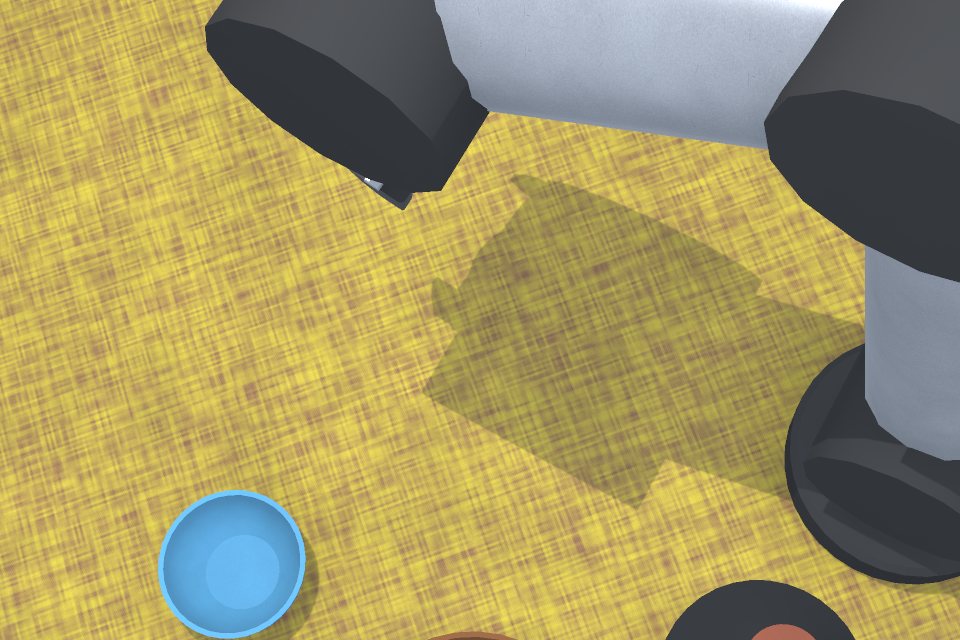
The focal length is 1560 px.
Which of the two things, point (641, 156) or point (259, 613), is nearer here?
point (259, 613)

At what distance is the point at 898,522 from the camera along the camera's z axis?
0.804m

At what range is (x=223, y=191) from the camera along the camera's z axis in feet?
3.262

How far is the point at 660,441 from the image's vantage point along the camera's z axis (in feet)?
3.030

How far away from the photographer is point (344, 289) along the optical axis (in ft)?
3.174

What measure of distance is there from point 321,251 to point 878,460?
0.386 metres

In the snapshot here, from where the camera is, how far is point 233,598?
0.907 m

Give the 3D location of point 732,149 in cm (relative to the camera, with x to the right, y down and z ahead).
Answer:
(15.9, -10.7, 98.0)

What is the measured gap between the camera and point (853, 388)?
78.6 centimetres

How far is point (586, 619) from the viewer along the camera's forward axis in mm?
893

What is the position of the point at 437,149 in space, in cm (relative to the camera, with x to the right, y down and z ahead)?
(-1.5, -6.1, 55.8)

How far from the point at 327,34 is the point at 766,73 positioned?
0.150 m

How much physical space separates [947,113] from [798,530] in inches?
19.89

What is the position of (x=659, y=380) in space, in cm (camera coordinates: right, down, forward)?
(10.8, 3.6, 93.6)

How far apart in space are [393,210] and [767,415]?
26.5cm

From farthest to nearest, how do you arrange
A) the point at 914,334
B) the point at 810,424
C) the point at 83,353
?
the point at 83,353 → the point at 810,424 → the point at 914,334

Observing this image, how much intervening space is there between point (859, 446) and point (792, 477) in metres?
0.130

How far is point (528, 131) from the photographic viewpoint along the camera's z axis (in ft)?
3.259

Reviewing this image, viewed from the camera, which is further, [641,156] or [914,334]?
[641,156]

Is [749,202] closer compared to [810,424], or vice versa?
[810,424]

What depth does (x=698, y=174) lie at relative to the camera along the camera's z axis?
976mm

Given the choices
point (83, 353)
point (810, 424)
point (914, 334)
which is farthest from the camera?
point (83, 353)

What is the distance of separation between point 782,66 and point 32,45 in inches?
26.87
